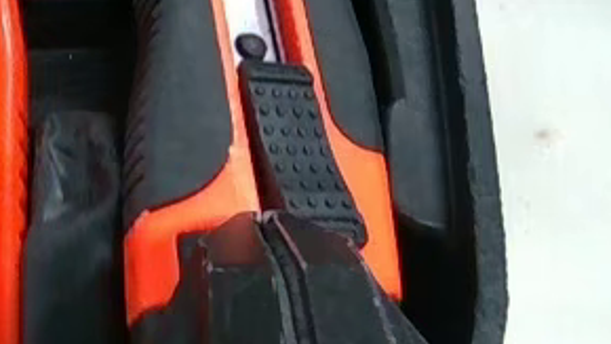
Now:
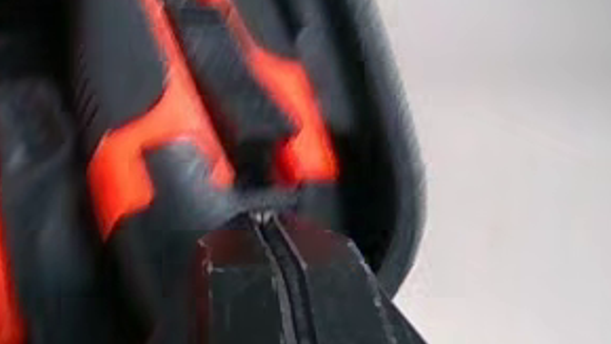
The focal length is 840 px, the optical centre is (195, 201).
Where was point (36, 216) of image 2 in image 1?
[63, 276]
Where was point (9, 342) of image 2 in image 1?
out of view
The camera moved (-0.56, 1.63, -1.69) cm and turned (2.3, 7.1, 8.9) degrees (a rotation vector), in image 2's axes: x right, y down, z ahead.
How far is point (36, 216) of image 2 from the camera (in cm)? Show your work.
Same point in image 1: (63, 276)
Lens distortion: small
Without the rotation = (63, 276) rotated by (-2.3, -7.1, -8.9) degrees = (-30, 341)
Disparity in y = 341 − 216 = 125 px
Pixels from centre = 341 − 201 = 140 px
Depth = (focal length × move down − pixels from centre × move ahead) / disparity = (840 × 1.63 − 140 × (-1.69)) / 125 = (1369.2 − (-236.6)) / 125 = 1605.8 / 125 = 12.8 cm
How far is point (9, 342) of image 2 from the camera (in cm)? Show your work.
Same point in image 1: out of view, so can't triangulate
Depth by eye ≈ 11.7 cm
